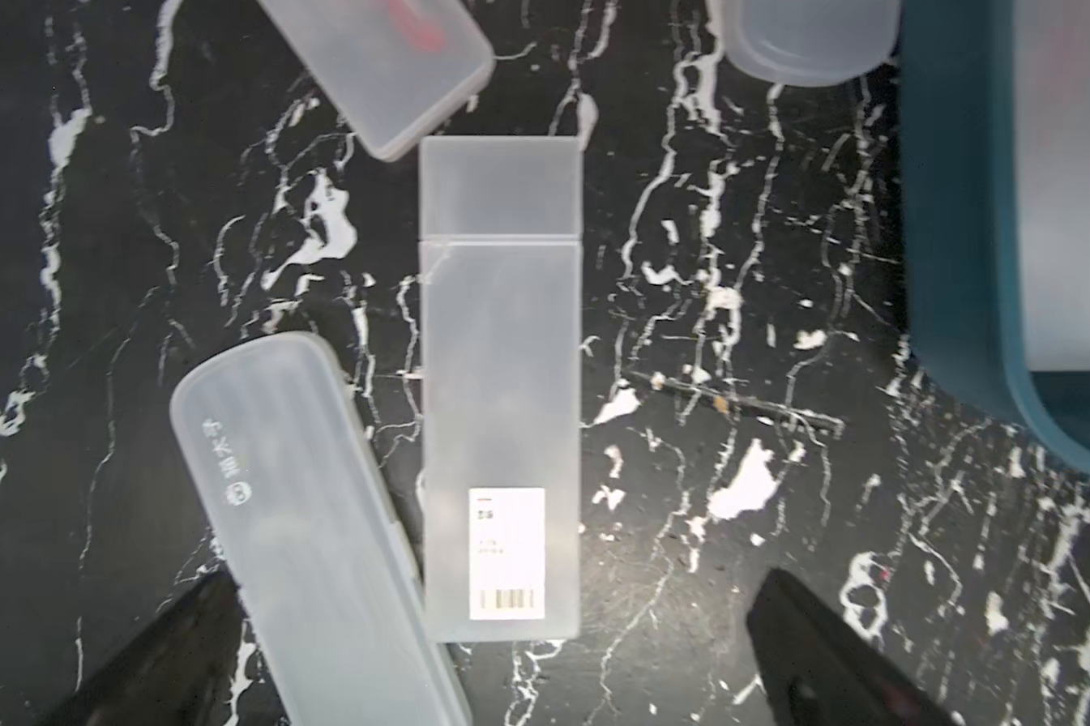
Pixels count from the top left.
**Looking at the picture, what's the actual width of the labelled case at pixel (499,390) (centimeters)?**
That'd be about 6.9 cm.

**how long is the labelled case at pixel (499,390)
I need it in centimeters.**
Roughly 20.8 cm.

**From this vantage point, how far off is the rounded case at pixel (312,551) (centimeters)?**
24.8 cm.

**Give me the depth of the labelled case at pixel (499,390). I need it in centimeters.**
Depth: 23.9 cm.

